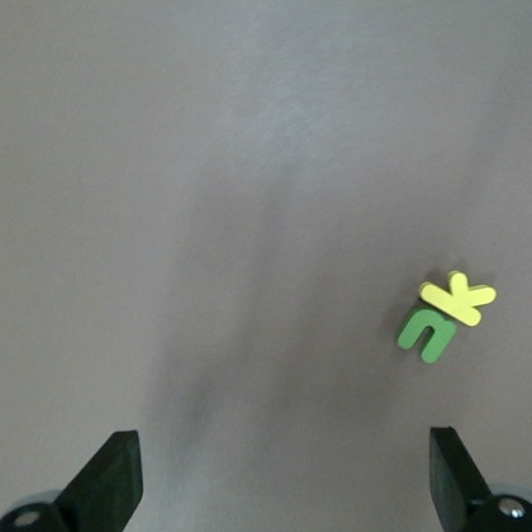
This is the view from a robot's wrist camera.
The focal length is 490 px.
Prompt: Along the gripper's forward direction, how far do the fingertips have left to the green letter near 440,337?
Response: 83 mm more.

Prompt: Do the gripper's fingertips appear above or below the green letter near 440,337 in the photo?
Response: The gripper's fingertips appear below the green letter near 440,337 in the photo.

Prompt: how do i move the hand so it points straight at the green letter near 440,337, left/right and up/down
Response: 73 mm to the right and 10 mm up, roughly.

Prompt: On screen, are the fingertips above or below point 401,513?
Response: The fingertips appear above point 401,513 in the picture.

